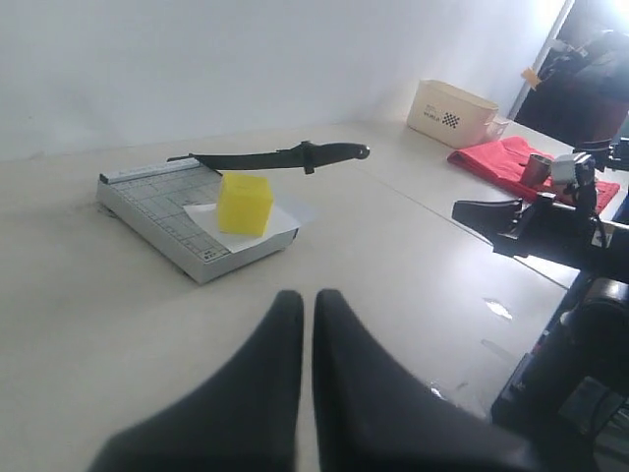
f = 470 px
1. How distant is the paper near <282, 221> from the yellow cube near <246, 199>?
Looks like 0.099 m.
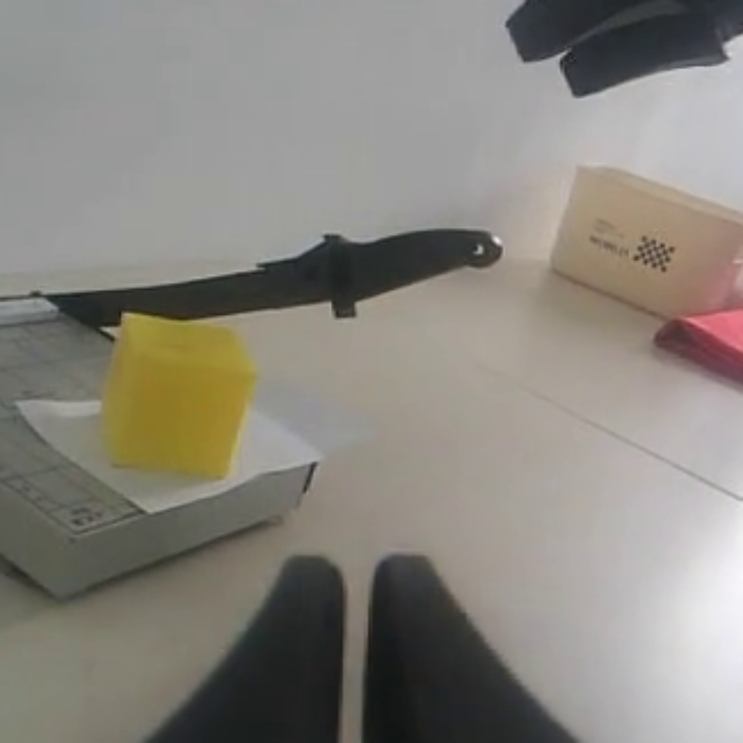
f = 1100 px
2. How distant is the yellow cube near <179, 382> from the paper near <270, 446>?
Looks like 0.093 m.
